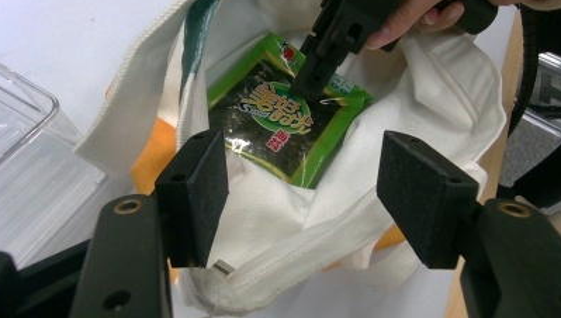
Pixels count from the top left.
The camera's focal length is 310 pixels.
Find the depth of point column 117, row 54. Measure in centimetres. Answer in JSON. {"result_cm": 26.4}
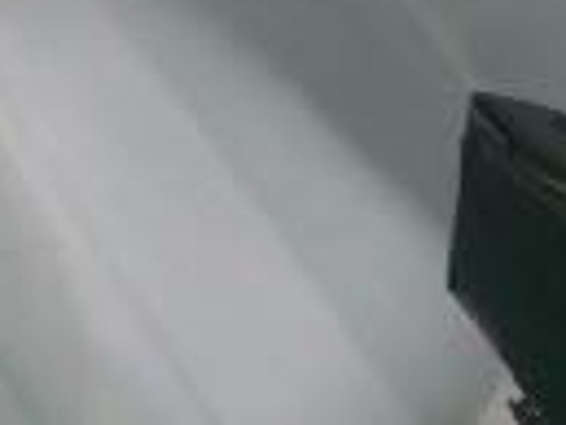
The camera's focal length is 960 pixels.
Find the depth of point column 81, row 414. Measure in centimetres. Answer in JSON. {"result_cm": 20.1}
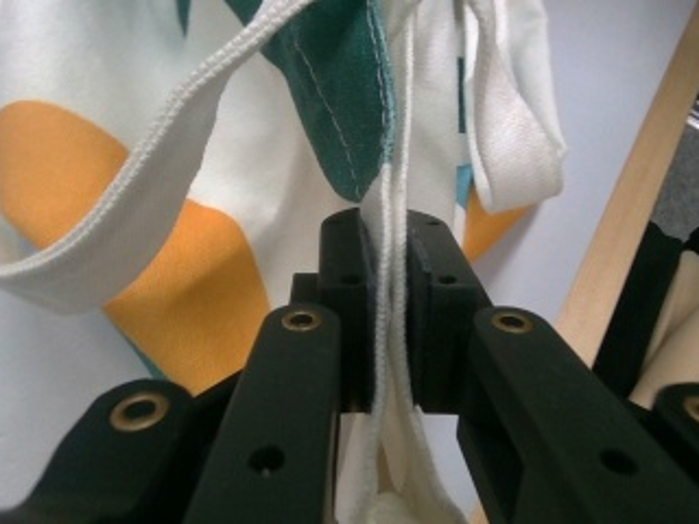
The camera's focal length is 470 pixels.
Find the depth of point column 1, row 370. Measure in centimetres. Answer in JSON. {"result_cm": 17.3}
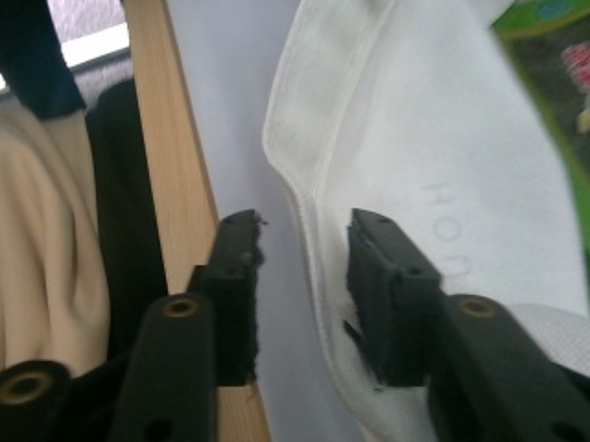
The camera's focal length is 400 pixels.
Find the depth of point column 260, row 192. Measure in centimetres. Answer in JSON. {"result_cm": 18.5}
